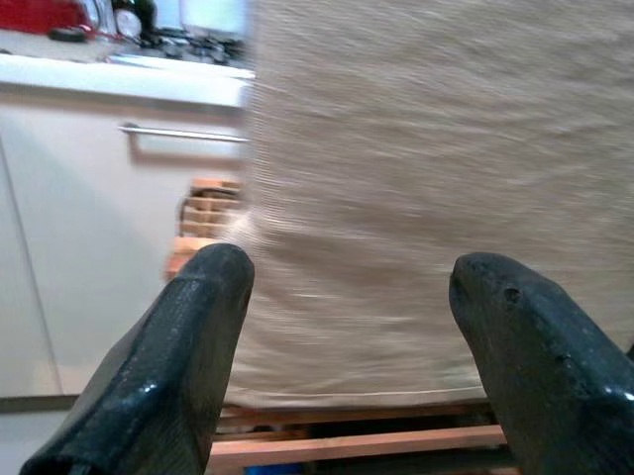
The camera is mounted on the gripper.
what depth is pixel (x=507, y=300) at
[A] 1.5 inches [B] 5.6 inches [C] 2.9 inches [D] 10.8 inches
-> C
What distance separates pixel (x=342, y=160) from the camera?
[A] 8.1 inches [B] 2.9 inches [C] 1.7 inches [D] 4.9 inches
-> A
What's the distance to pixel (x=279, y=361) from the camera position?
[A] 2.1 inches [B] 4.7 inches [C] 10.2 inches [D] 22.5 inches
-> C
Please verify whether the lens is less than 4.9 inches from pixel (x=408, y=205).
[A] Yes [B] No
-> B
What depth does the camera see pixel (x=382, y=265) at?
[A] 9.4 inches [B] 4.6 inches
-> A
How far back from the lens is pixel (x=489, y=160)?
[A] 8.5 inches [B] 16.0 inches
-> A
